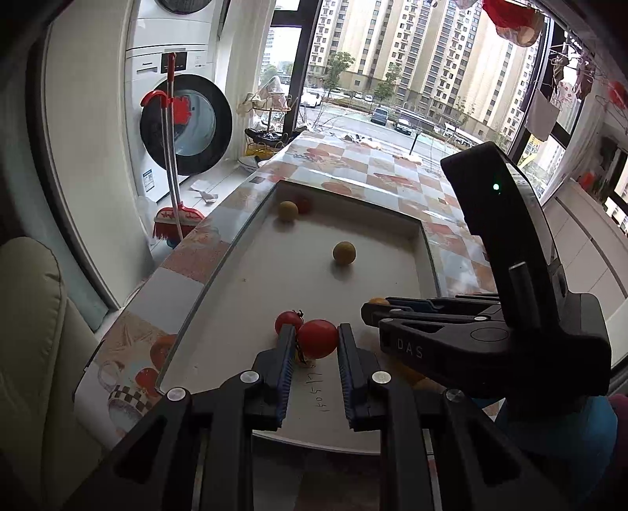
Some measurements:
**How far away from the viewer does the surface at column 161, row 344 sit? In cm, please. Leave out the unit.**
16.7

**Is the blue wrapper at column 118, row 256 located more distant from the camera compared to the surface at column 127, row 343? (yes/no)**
Not found.

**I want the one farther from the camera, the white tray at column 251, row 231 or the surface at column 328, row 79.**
surface at column 328, row 79

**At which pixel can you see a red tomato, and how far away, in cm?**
column 318, row 337, 11.3 cm

